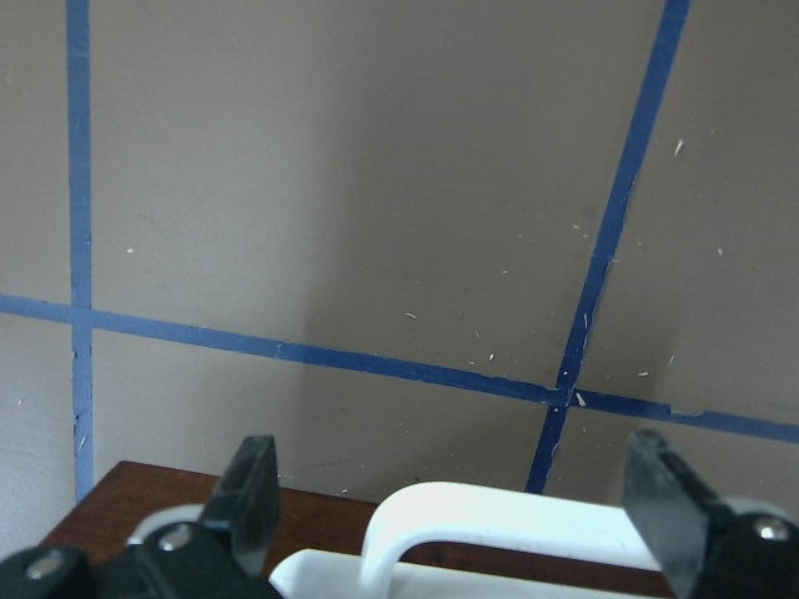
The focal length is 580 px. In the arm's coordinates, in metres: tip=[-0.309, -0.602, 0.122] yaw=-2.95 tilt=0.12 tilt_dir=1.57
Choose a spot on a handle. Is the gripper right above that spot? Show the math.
Handle: pixel (501, 518)
Going straight down, the gripper lands at: (444, 300)
Error right in the picture ≈ 0.018 m
Error up in the picture ≈ -0.046 m
Picture right, in the arm's axes = (cos(yaw), sin(yaw)) = (cos(-2.95), sin(-2.95)) = (-0.982, -0.190)
Picture up, in the arm's axes = (-sin(yaw), cos(yaw)) = (0.190, -0.982)
Move = error right * picture right + error up * picture up = 0.018 * (-0.982, -0.190) + (-0.046) * (0.190, -0.982) = (-0.026, 0.042) m
Target = tip + move = (-0.309, -0.602) + (-0.026, 0.042) = (-0.335, -0.560) m
Distance to move = sqrt((-0.026)^2 + 0.042^2) = 0.049 m
Lined up (within 0.02 m)? 0.049 >= 0.02, so no
